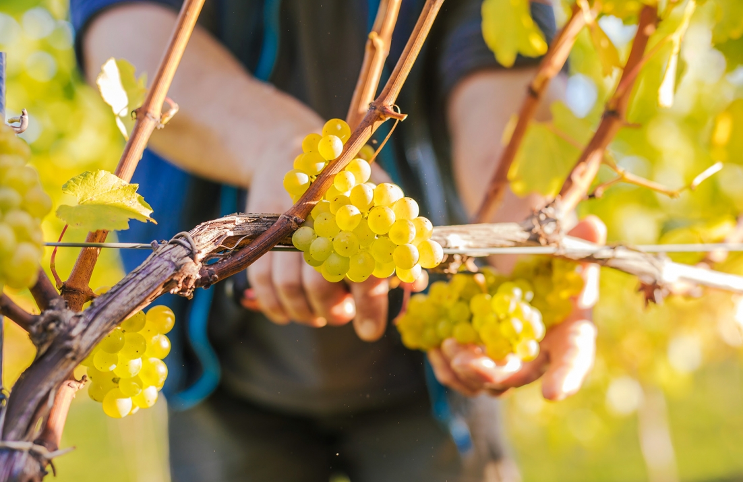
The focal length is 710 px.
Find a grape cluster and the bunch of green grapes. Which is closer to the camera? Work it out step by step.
Grape cluster: pixel (494, 309), depth: about 48.5 cm
Bunch of green grapes: pixel (361, 221), depth: about 35.6 cm
Depths: 35.6 < 48.5
Closer to the camera: bunch of green grapes
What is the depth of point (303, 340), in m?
0.681
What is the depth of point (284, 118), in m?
0.557
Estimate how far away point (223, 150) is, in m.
0.583
